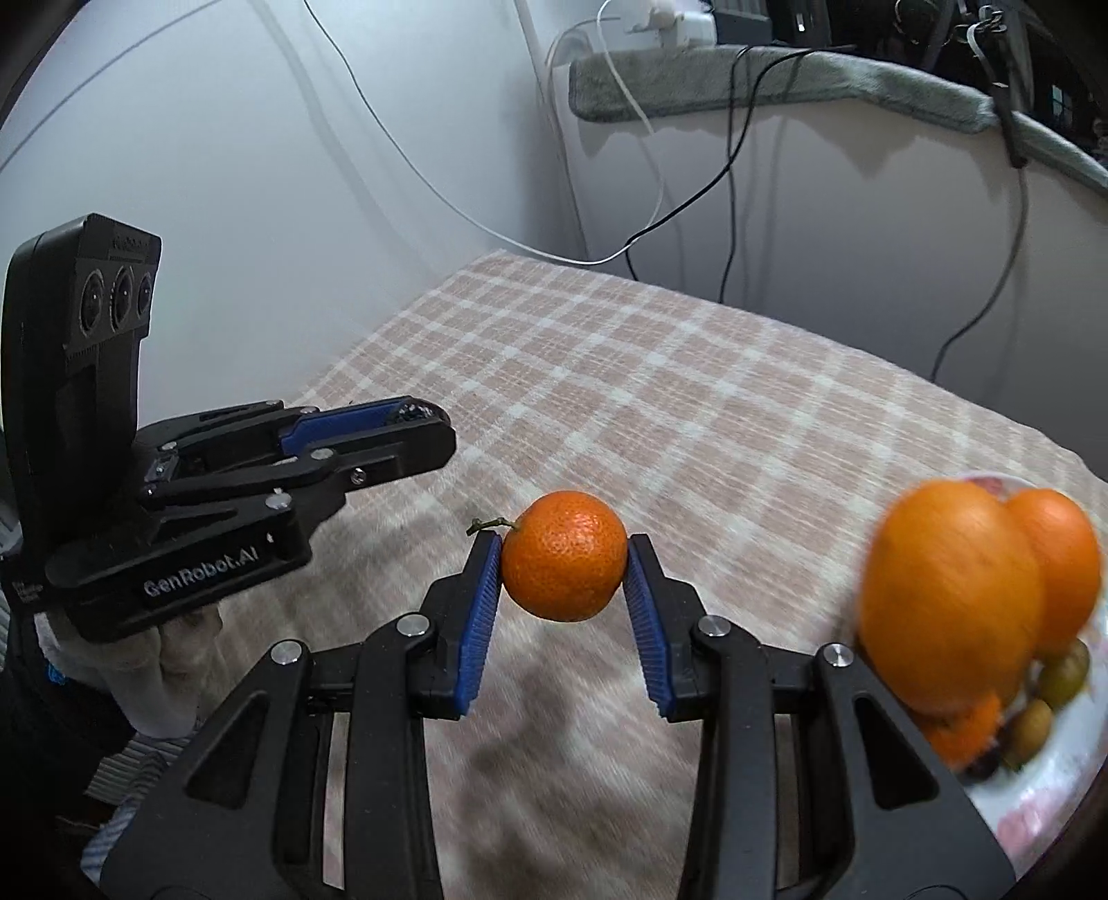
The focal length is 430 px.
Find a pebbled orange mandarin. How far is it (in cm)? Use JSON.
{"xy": [565, 556], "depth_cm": 10.2}
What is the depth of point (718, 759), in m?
0.046
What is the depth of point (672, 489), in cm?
19.9
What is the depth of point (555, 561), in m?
0.102
